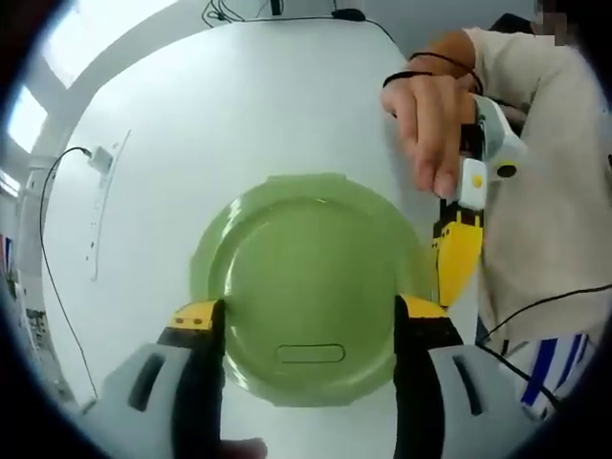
### What distance is the spot at pixel [445, 151] from the camera at?
A) 10.4 cm
B) 5.9 cm
A) 10.4 cm

### What's the depth of the spot at pixel [194, 127] in this frame?
A) 23.5 cm
B) 38.2 cm
C) 14.5 cm
A) 23.5 cm

### Of the spot at pixel [175, 147] and the spot at pixel [155, 274], which is a longer way from the camera?
A) the spot at pixel [175, 147]
B) the spot at pixel [155, 274]
A) the spot at pixel [175, 147]

### The spot at pixel [175, 133] and the spot at pixel [248, 327]: which one is nearer to the camera?
A) the spot at pixel [248, 327]
B) the spot at pixel [175, 133]
A) the spot at pixel [248, 327]

### Any idea how far the spot at pixel [435, 215] is from the spot at pixel [445, 151]?
A) 25.5 cm
B) 12.3 cm
B) 12.3 cm

